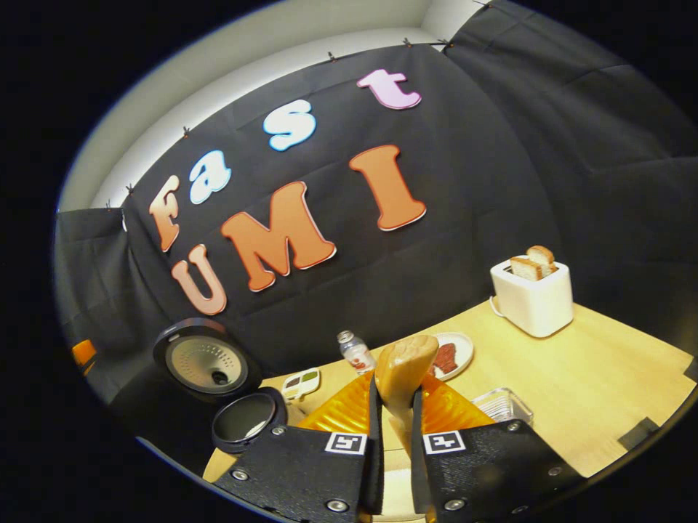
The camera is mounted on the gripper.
The distance from the camera to the toaster located at (534,296) is 34 cm.
The distance separating the toaster located at (534,296) and the spoon located at (403,367) is roughly 42 cm.
Of the spoon located at (403,367) and point (310,123), the more remote from the camera is point (310,123).
Depth-wise, of point (504,269) and the rice cooker located at (243,418), the nearer is the rice cooker located at (243,418).
Taking point (533,259) as the reference, point (313,324) is farther away by 41 cm.
